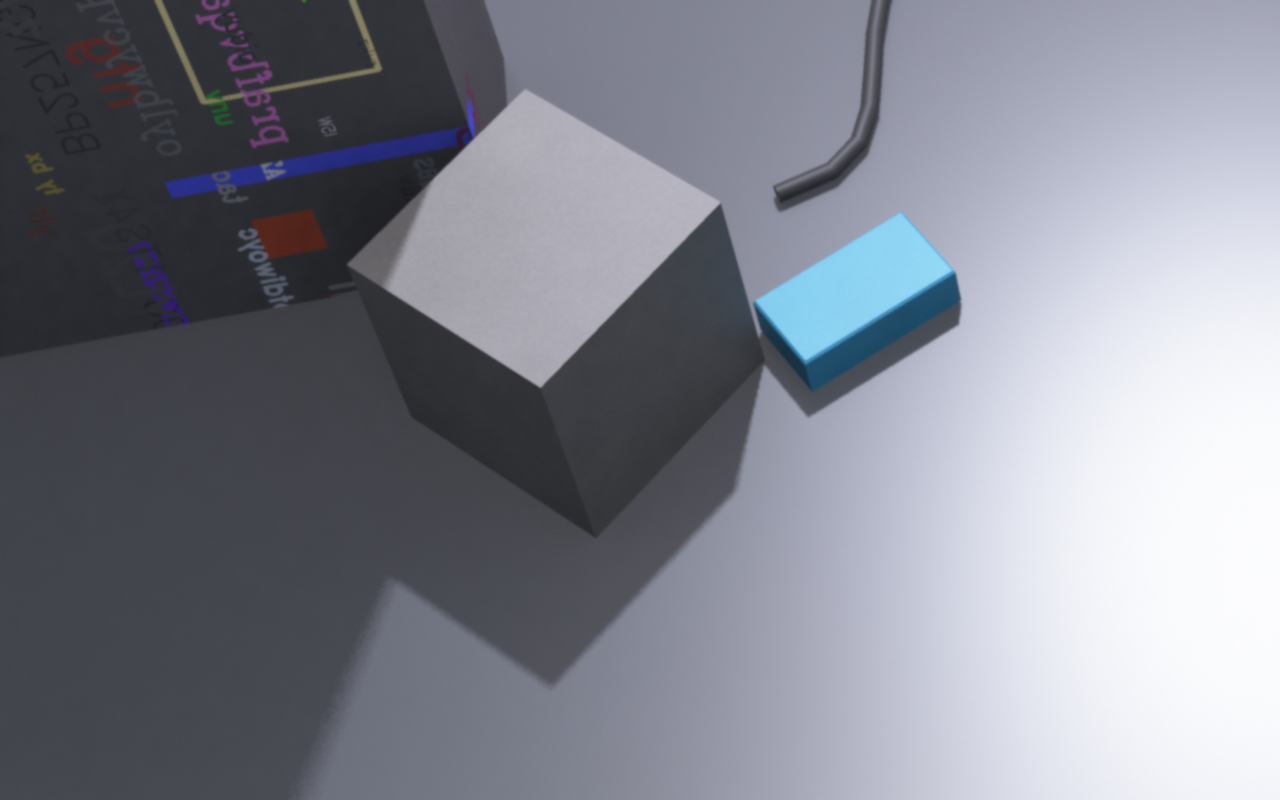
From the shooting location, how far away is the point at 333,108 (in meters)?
0.701

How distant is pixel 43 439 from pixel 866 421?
167mm

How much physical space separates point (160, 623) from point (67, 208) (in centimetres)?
8.3

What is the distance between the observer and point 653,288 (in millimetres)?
675

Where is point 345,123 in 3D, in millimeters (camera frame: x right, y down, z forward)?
(-56, -53, 705)

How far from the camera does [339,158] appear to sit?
713 millimetres

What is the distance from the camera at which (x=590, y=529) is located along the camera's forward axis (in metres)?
0.701

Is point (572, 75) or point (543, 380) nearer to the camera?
point (543, 380)

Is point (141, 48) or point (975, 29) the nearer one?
point (141, 48)

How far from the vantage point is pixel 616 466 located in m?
0.695

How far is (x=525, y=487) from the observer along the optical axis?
709 mm

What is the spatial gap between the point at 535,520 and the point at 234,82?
0.332 ft

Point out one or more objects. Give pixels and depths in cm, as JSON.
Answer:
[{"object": "cube", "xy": [560, 310], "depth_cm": 67.1}]

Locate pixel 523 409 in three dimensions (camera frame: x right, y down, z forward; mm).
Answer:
(-21, 2, 677)

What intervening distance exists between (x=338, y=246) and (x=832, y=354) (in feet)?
0.339

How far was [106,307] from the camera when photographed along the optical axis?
745 millimetres

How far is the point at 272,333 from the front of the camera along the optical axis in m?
0.746

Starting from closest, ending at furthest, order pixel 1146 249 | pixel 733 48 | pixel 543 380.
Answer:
pixel 543 380 → pixel 1146 249 → pixel 733 48
